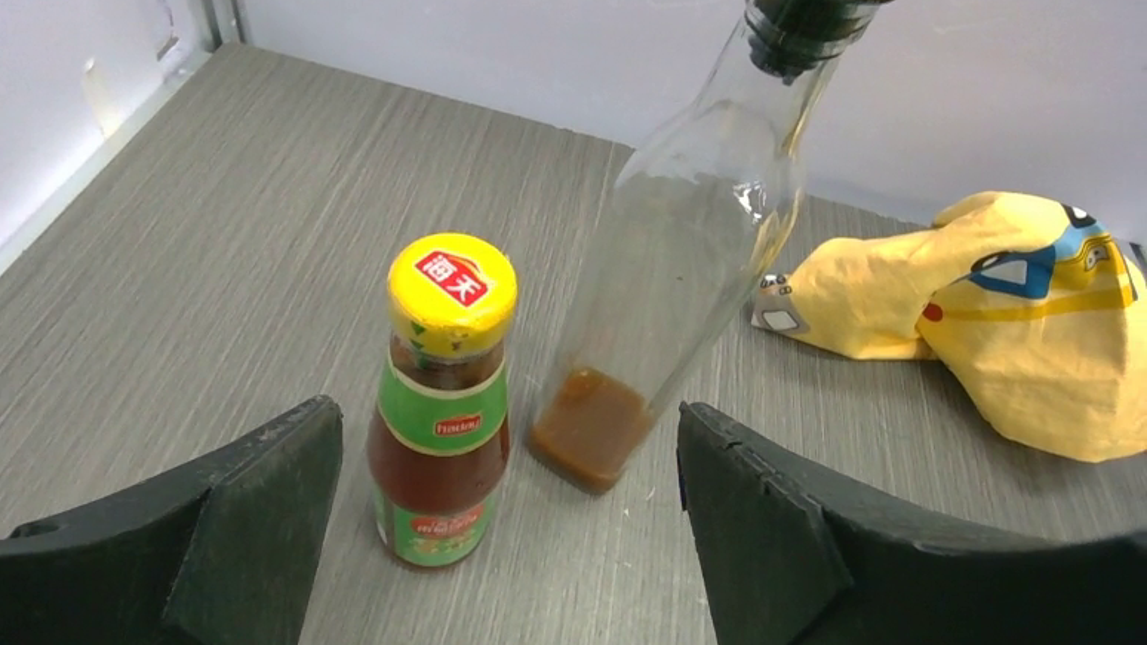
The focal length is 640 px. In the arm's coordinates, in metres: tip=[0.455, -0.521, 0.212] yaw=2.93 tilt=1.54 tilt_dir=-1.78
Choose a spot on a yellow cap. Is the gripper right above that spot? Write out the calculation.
Yellow cap: at (451, 275)
Going straight down, the gripper lands at: (472, 618)
Gap right in the picture ≈ -0.016 m
Gap up in the picture ≈ 0.032 m
Picture right, in the arm's axes = (cos(yaw), sin(yaw)) = (cos(2.93), sin(2.93)) = (-0.978, 0.210)
Picture up, in the arm's axes = (-sin(yaw), cos(yaw)) = (-0.210, -0.978)
Move = gap right * picture right + gap up * picture up = -0.016 * (-0.978, 0.210) + 0.032 * (-0.210, -0.978) = (0.009, -0.035) m
New position = tip + move = (0.455, -0.521) + (0.009, -0.035) = (0.464, -0.556) m
Length of the move = sqrt(0.009^2 + (-0.035)^2) = 0.036 m
Lined up (within 0.02 m)? 0.036 >= 0.02, so no
